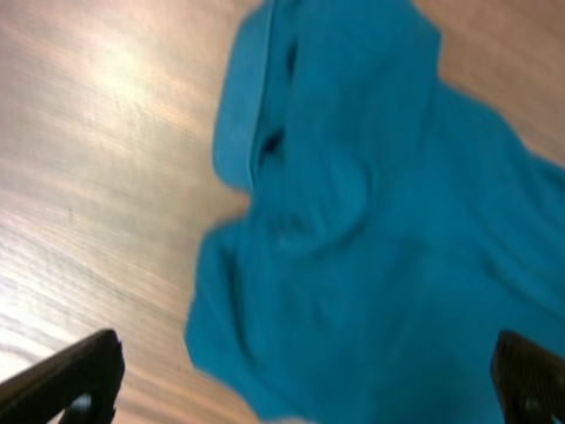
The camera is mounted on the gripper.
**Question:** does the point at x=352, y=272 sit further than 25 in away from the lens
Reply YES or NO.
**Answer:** NO.

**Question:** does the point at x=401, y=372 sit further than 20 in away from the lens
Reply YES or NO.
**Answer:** NO.

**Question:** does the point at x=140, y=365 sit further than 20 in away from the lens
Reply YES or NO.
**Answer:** NO.

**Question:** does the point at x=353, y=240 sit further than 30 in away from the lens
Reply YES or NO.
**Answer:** NO.

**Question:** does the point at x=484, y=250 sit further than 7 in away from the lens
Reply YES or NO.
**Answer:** YES.

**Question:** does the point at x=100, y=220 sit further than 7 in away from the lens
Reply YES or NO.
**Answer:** YES.

